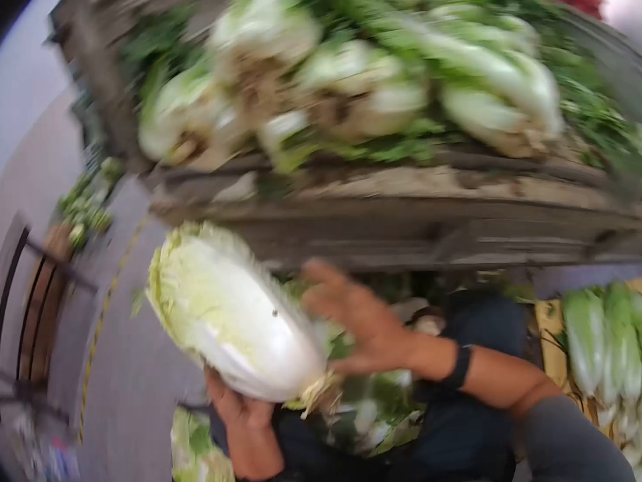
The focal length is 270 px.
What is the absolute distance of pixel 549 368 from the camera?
1.303ft

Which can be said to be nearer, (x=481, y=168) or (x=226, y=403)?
(x=226, y=403)

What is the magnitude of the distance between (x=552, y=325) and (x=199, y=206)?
0.756 metres

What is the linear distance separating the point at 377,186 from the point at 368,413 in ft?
2.110

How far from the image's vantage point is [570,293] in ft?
1.474

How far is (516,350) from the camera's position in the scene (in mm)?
925

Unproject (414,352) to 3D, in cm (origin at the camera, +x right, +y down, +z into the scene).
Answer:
(10.8, 13.1, 28.5)

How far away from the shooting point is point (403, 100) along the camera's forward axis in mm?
277

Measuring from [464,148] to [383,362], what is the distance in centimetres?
29.2

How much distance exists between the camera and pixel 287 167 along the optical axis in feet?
0.946

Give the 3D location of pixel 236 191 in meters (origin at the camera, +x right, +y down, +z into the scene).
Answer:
(-0.111, -0.064, 0.337)

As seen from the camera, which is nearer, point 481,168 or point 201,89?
point 201,89

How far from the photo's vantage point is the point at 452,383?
27.3cm

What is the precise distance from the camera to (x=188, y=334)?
263 millimetres

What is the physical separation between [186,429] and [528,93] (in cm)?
109.6

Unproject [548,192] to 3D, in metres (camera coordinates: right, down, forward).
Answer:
(0.328, -0.077, 0.285)

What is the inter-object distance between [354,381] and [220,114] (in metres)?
0.722

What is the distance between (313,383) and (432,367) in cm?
14.7

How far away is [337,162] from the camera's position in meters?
0.339

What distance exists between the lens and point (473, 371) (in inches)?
10.29
